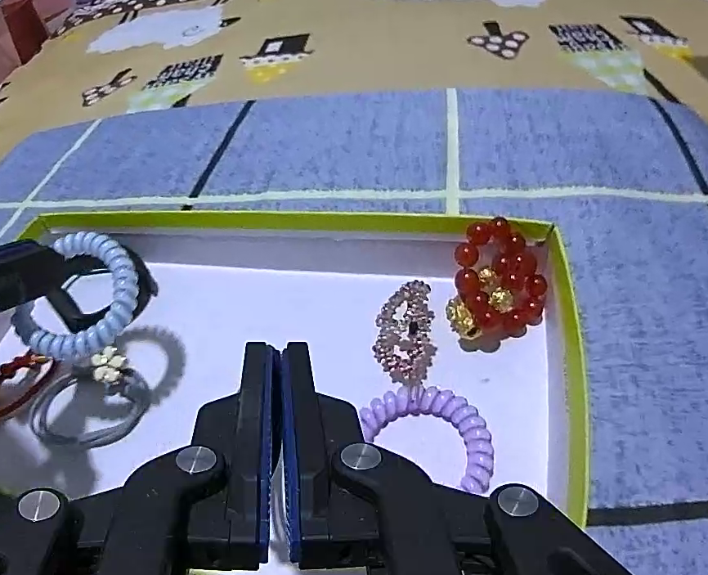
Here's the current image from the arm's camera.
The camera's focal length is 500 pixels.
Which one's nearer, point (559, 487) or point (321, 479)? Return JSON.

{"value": "point (321, 479)"}

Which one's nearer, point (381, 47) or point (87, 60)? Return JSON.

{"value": "point (381, 47)"}

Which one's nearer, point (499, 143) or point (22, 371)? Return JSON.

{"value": "point (22, 371)"}

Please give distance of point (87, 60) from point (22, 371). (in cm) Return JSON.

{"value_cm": 78.8}

